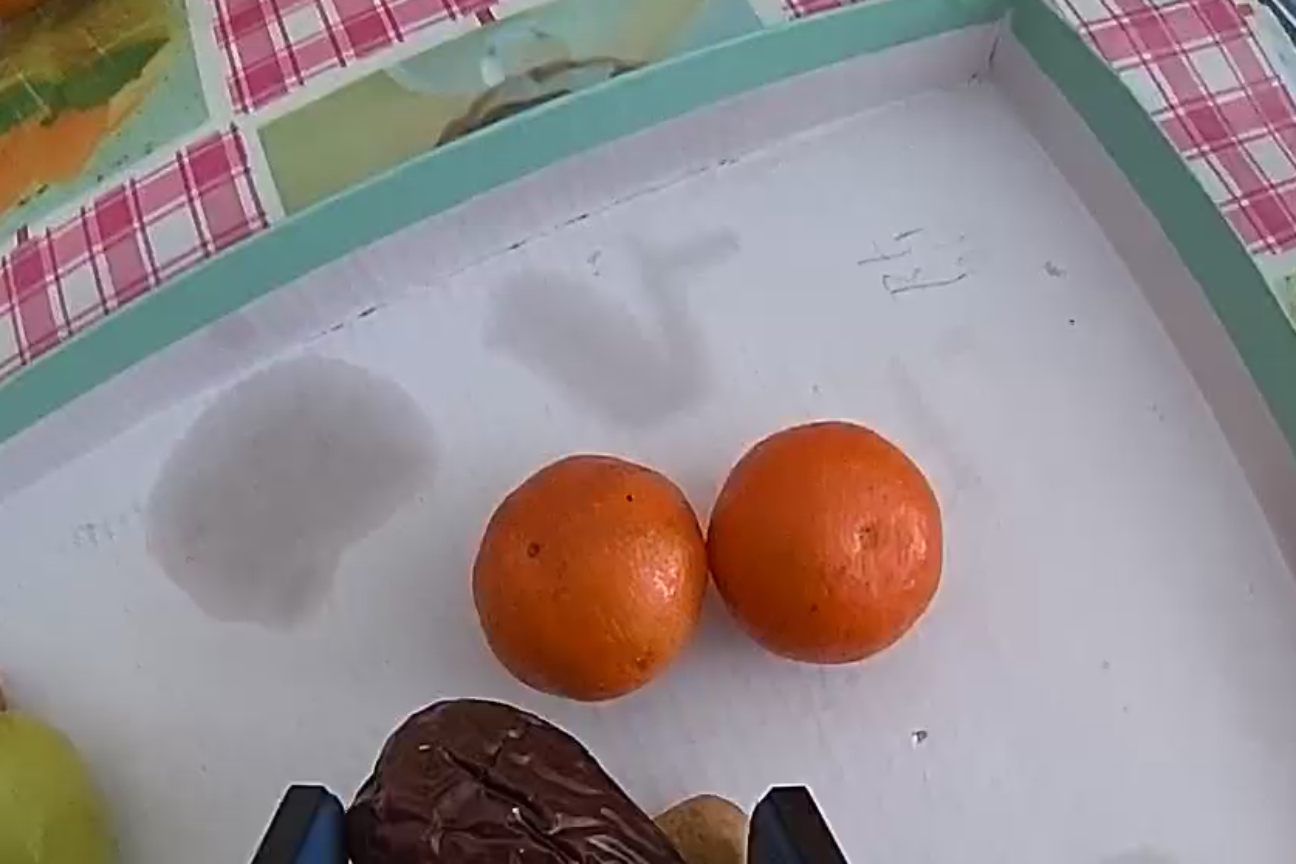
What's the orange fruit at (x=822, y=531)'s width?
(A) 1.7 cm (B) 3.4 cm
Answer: (B) 3.4 cm
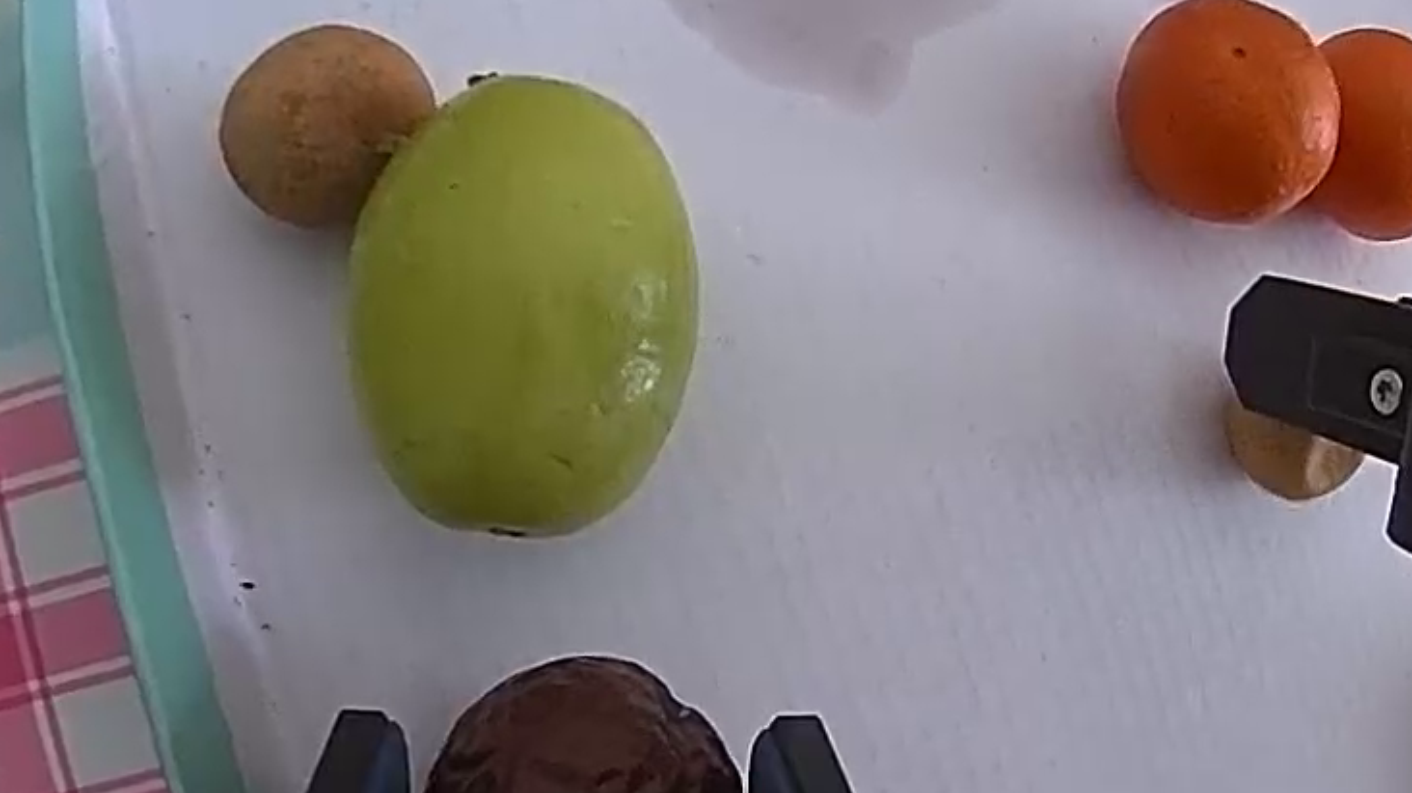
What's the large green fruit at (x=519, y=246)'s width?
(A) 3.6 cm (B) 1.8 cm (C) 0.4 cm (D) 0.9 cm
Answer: (A) 3.6 cm
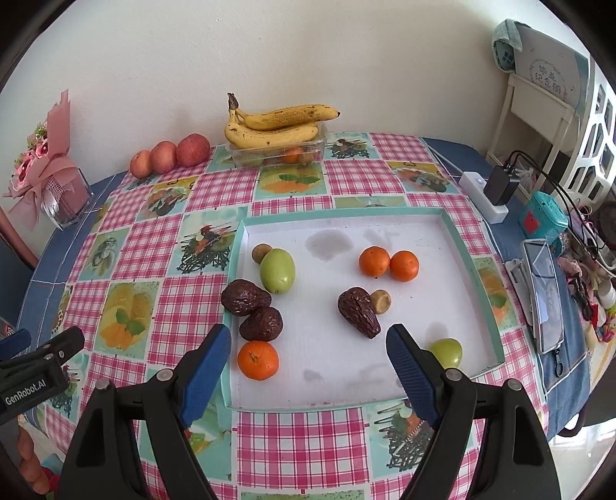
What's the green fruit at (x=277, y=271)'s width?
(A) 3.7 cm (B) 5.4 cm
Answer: (A) 3.7 cm
